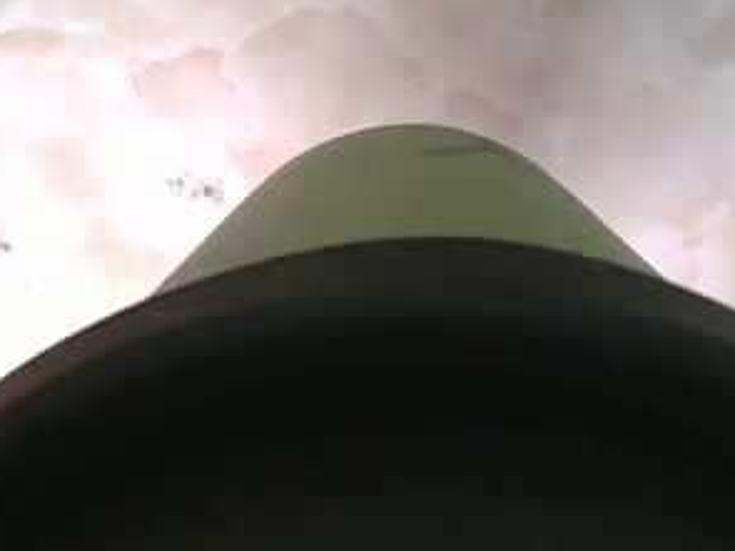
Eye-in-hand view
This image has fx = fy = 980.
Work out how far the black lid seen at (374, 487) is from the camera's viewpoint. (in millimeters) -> 57 mm.
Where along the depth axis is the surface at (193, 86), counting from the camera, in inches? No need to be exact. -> 9 in.
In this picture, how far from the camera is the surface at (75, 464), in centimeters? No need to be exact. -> 7 cm.
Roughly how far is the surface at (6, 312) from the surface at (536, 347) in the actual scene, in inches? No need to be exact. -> 8 in.
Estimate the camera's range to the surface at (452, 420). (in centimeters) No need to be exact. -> 6 cm.
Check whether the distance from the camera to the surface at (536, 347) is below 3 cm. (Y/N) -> N.
